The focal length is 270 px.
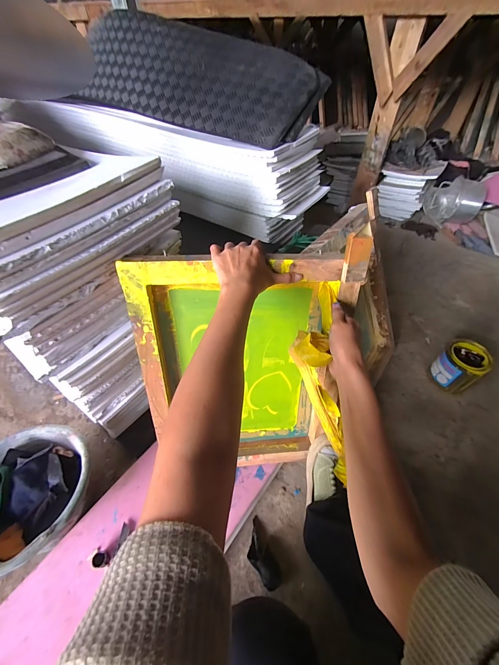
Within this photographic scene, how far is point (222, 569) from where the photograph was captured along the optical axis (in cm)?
15.5

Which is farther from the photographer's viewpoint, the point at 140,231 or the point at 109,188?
the point at 140,231

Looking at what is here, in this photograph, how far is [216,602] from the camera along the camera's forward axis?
144mm

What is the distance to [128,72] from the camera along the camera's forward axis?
78.7cm

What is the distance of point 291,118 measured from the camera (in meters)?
0.628

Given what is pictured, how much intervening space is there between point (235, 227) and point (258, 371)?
19.33 inches

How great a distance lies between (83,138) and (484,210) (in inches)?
71.86

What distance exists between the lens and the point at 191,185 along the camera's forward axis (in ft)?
2.738

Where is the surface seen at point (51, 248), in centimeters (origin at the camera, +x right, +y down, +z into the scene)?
(-24.1, -10.3, 33.3)

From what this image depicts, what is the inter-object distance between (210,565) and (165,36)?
1145 millimetres

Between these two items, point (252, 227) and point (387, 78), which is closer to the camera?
point (252, 227)

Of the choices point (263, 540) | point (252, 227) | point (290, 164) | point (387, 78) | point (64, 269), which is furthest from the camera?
point (387, 78)

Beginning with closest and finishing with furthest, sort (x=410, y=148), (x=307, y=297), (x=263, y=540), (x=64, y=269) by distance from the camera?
1. (x=64, y=269)
2. (x=307, y=297)
3. (x=263, y=540)
4. (x=410, y=148)

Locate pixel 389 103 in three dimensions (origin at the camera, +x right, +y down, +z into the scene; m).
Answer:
(0.557, -0.914, 1.092)

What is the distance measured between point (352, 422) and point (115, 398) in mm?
511

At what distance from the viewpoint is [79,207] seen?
0.353 meters

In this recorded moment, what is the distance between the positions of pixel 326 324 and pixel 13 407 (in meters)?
0.907

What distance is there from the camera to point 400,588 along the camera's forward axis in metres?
0.251

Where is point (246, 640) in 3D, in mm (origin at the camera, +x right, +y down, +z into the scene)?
(-3, 314, 279)

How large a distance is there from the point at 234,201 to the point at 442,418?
0.832 m

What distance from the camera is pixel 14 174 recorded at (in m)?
0.415

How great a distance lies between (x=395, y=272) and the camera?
1102 millimetres
